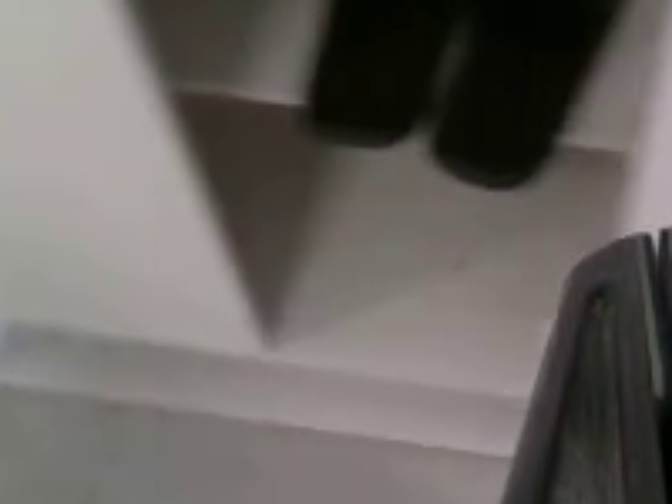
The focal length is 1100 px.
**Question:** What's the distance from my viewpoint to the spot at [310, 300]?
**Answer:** 36.9 inches.

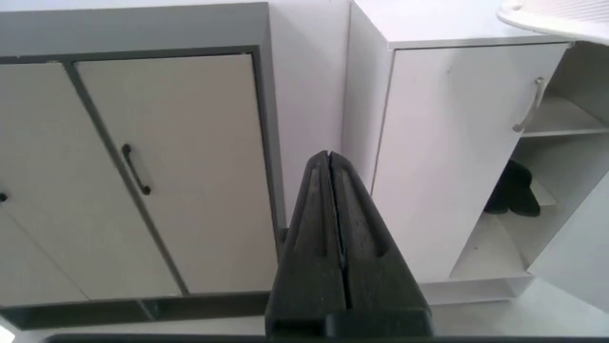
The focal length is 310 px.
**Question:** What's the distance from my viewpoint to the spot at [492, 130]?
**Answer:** 15.5 inches.

